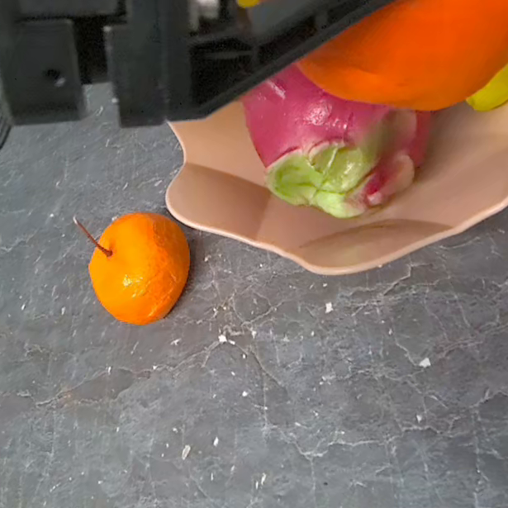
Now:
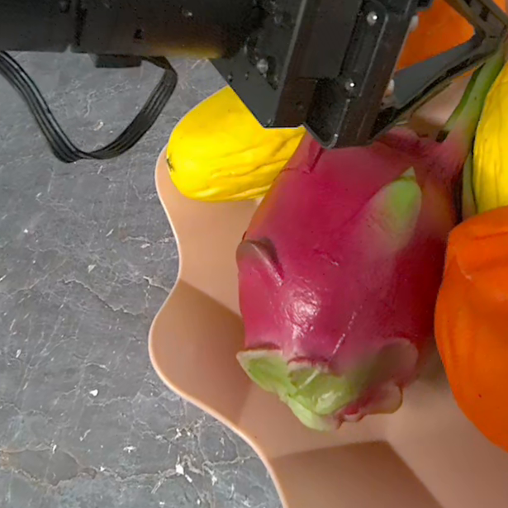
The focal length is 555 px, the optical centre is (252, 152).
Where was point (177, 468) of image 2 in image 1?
[220, 339]
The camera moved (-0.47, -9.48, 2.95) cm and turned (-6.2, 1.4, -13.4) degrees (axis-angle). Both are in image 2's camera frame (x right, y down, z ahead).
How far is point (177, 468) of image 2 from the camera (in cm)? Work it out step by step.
Match in image 1: (220, 339)
Lens distortion: small, but non-square pixels can throw off triangulation
Depth: about 28.0 cm
